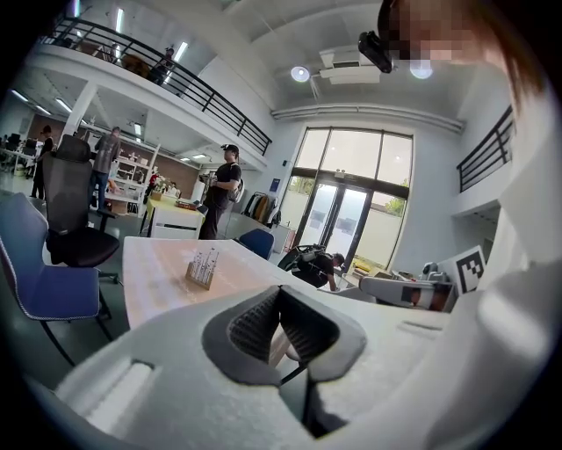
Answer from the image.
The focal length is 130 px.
more remote of the surface at <304, 175> and the surface at <365, 166> = The surface at <304, 175>.
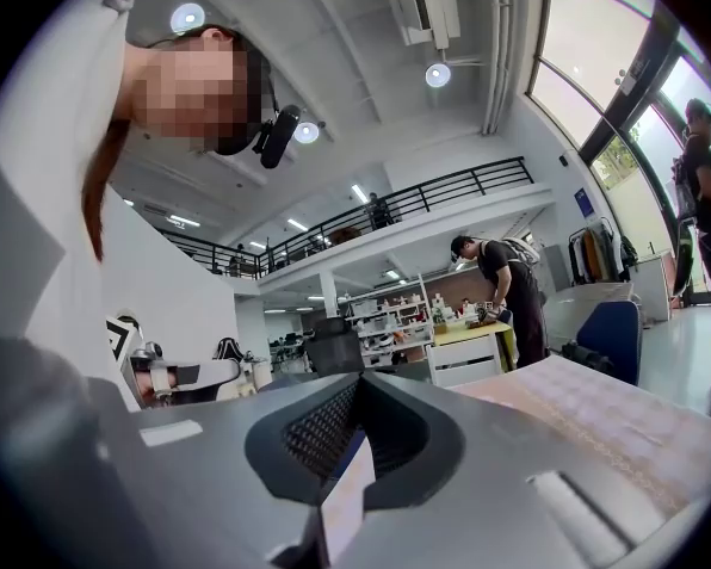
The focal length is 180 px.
more remote of the surface at <227, 351> and the surface at <445, 181> = The surface at <445, 181>.
